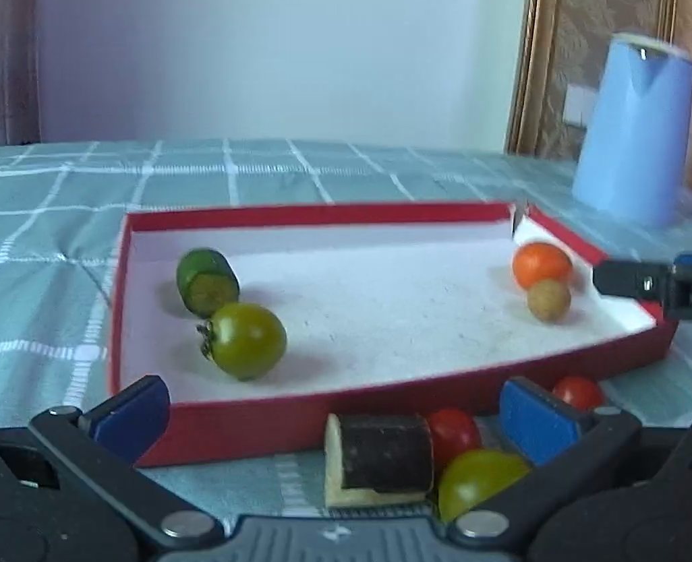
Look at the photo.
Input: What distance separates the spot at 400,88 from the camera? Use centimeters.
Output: about 113.8 cm
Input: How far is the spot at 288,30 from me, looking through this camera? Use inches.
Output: about 42.3 in
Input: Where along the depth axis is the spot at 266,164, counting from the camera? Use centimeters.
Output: about 56.3 cm
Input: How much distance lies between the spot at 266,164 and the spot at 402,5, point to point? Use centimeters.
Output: about 73.9 cm
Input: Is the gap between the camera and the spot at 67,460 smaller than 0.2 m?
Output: yes
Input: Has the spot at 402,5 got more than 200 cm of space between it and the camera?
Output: no
